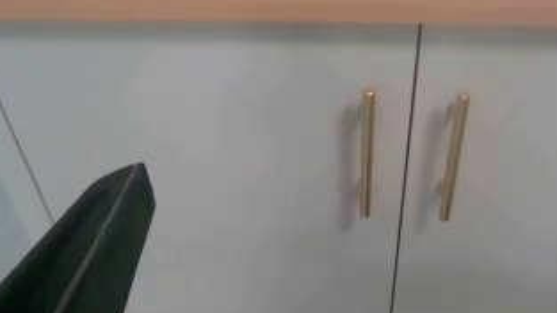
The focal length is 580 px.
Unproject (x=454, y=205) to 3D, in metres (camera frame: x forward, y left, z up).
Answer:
(0.558, -0.174, -0.049)

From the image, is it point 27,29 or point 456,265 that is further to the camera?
point 456,265

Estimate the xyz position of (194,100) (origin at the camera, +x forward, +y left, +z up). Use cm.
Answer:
(52.3, 7.3, 4.8)

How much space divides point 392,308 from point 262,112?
0.31m

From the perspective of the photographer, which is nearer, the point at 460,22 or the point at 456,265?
the point at 460,22

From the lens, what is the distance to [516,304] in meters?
0.64

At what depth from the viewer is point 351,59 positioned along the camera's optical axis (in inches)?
18.68

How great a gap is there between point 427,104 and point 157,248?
34.2cm

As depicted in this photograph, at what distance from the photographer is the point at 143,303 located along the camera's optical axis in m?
0.72

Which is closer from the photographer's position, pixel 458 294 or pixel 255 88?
pixel 255 88

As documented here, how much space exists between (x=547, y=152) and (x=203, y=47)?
314 mm

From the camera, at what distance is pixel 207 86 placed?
51.1 centimetres

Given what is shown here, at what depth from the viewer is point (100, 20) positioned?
0.49 metres

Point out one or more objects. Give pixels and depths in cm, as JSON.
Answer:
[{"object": "cabinet doors", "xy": [292, 271], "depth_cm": 65.1}]

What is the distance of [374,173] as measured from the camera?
546mm

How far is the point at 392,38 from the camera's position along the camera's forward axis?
0.46m

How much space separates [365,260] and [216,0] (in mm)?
321

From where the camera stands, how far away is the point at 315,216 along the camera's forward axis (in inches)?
23.27
